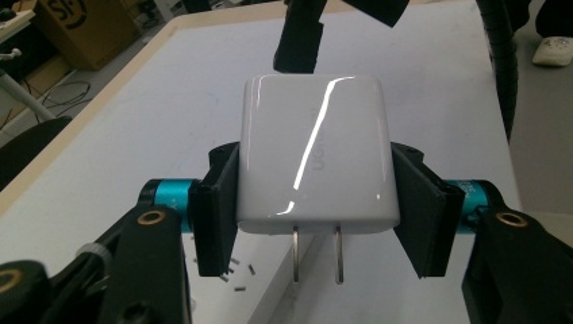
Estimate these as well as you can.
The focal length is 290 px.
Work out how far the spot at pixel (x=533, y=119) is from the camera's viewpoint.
About 1.023m
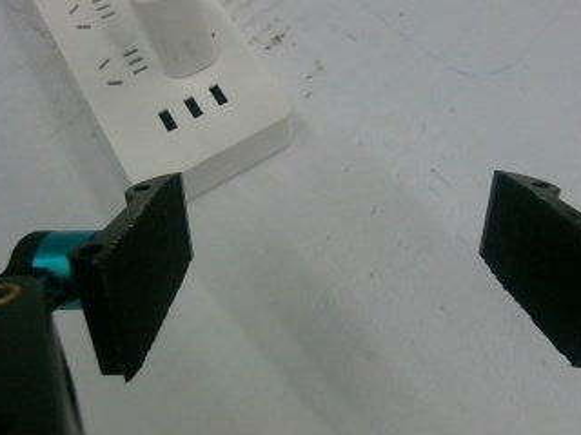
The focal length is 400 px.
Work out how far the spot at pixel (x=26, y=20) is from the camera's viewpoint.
About 0.252m
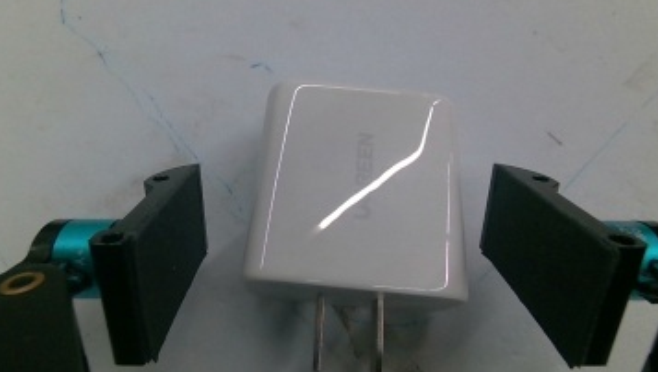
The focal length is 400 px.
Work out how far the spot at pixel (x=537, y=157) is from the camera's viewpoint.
About 0.125m
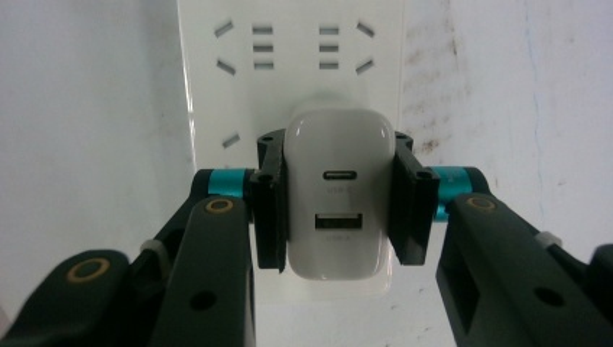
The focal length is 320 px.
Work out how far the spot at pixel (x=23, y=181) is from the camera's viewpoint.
About 0.154m
